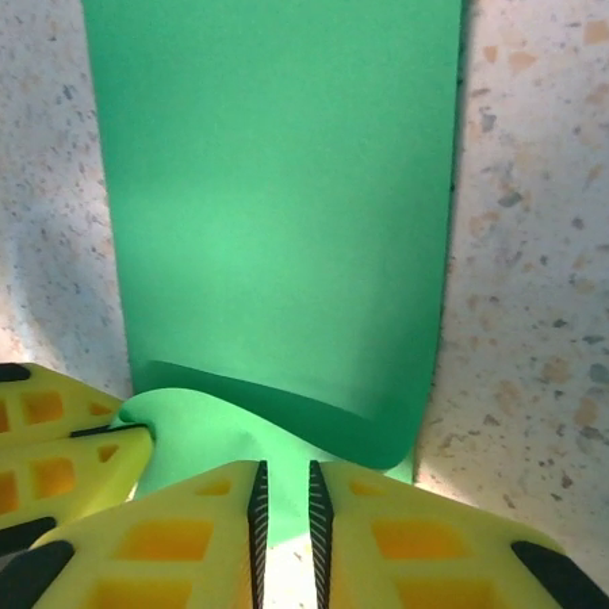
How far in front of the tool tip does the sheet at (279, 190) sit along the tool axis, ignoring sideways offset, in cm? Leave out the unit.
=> 3.7
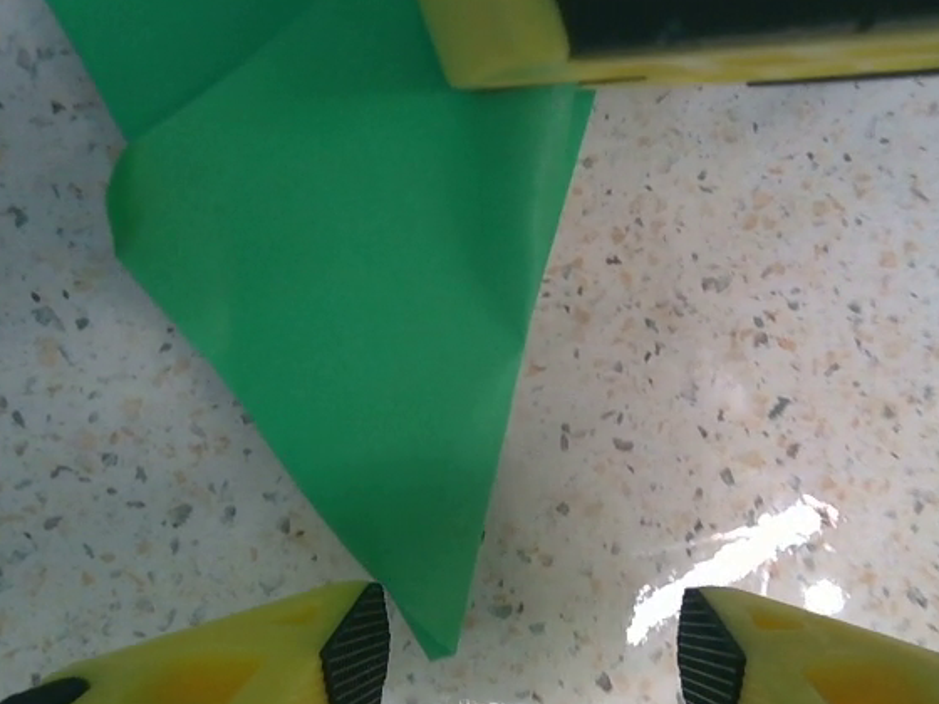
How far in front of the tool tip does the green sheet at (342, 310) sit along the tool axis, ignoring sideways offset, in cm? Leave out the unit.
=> 3.6
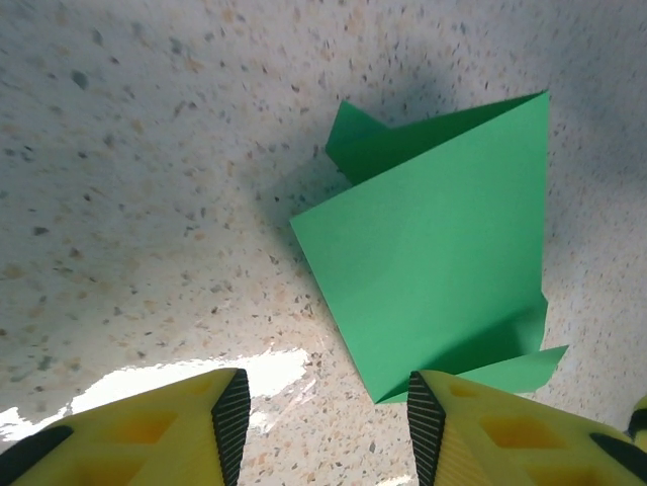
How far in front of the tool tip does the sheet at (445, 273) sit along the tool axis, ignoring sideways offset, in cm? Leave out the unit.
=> 6.4
